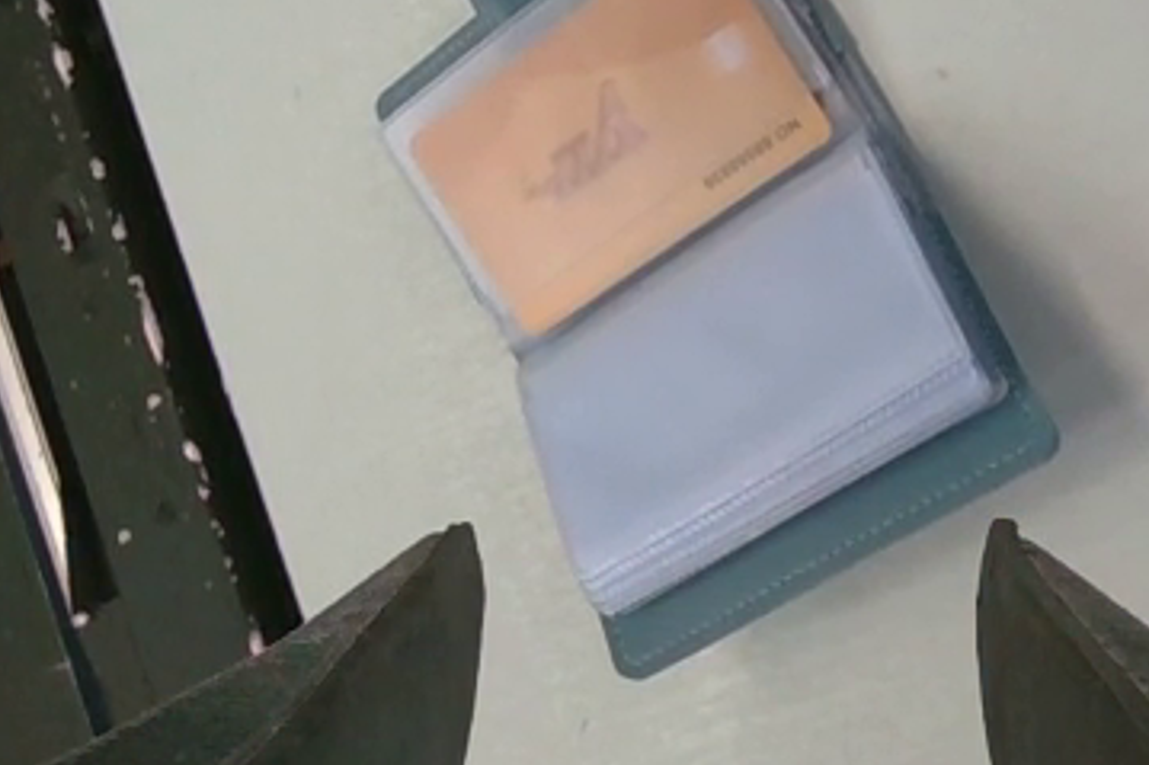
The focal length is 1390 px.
**Actual length of the card, please. Answer in centimetres. Just the number.**
8.5

**Width of the card please. Answer in centimetres. Just the number.**
5.5

**What's the distance from my viewpoint to the card (centimetres)? Just the number.**
30.1

